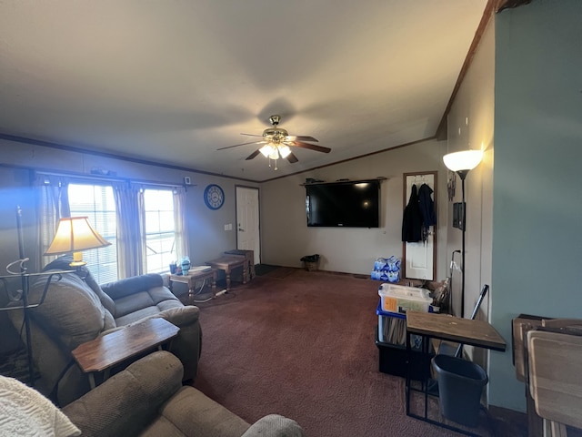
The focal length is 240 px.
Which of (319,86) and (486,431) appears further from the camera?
(319,86)

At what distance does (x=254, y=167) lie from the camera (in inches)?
183

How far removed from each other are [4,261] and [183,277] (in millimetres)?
1683

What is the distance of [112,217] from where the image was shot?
10.2ft

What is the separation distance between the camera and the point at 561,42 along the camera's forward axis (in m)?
1.33

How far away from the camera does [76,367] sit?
1453 mm

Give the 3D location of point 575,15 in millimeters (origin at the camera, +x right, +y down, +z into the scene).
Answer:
(1568, -1121, 1308)

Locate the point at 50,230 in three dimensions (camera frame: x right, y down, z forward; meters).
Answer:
(-2.49, 0.13, 2.46)

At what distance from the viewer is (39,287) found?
150cm

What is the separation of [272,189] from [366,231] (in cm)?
244

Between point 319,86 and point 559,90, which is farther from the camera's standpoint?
point 319,86

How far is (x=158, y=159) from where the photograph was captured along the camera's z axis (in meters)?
3.48

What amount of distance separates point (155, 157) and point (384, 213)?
4117mm

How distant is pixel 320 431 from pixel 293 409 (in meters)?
0.24

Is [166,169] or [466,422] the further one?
[166,169]

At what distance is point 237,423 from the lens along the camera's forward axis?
106cm

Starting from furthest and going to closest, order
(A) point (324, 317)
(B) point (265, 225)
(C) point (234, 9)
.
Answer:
(B) point (265, 225), (A) point (324, 317), (C) point (234, 9)

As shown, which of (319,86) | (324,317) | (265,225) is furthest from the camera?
(265,225)

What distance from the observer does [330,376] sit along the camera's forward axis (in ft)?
6.57

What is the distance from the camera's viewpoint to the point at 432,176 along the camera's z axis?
14.4ft

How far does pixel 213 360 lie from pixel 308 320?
4.04ft

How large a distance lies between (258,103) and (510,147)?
76.5 inches

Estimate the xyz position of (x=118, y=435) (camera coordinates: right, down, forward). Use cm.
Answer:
(-75, 95, 103)
